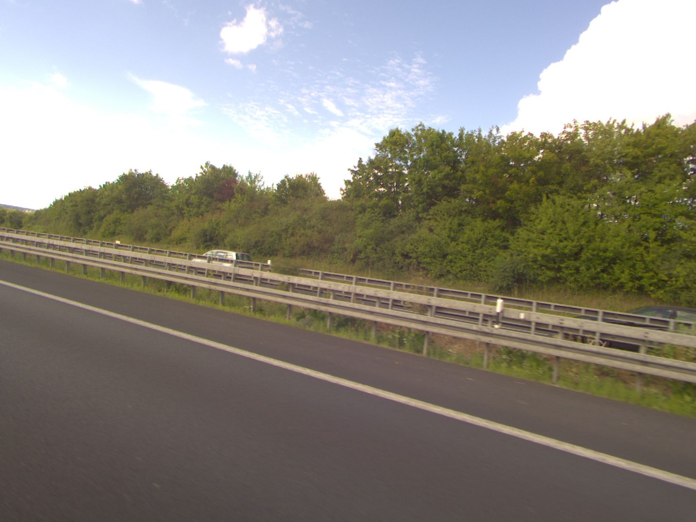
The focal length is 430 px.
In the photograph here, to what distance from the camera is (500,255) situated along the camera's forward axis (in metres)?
30.7

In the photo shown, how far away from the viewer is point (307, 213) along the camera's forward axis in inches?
1769

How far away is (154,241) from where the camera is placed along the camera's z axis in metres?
57.0

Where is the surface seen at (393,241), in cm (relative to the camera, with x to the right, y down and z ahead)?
(375, -152, 3560)

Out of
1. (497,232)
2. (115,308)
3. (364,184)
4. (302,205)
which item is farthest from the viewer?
(302,205)

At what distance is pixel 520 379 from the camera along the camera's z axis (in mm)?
7601

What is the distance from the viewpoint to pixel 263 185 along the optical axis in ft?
181

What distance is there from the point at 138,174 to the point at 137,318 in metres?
70.7

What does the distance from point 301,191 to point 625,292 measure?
33870 millimetres

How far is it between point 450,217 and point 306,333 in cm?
2641

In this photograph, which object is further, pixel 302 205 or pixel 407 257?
pixel 302 205

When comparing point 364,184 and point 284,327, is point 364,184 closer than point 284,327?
No

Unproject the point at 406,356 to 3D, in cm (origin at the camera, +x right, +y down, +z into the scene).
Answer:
(115, 181, 833)

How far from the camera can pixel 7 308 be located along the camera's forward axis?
8033 mm

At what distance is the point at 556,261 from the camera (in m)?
28.6

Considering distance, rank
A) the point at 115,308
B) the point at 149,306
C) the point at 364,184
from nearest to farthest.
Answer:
the point at 115,308 < the point at 149,306 < the point at 364,184

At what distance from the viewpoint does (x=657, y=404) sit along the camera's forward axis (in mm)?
6912

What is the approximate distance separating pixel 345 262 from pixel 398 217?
599 centimetres

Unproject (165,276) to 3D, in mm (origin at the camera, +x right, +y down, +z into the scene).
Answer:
(-5943, 472, 13991)

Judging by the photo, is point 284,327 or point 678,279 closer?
point 284,327

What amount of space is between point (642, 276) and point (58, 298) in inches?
1144

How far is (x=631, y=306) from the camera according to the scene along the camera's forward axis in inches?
979

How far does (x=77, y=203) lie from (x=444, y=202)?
238 ft
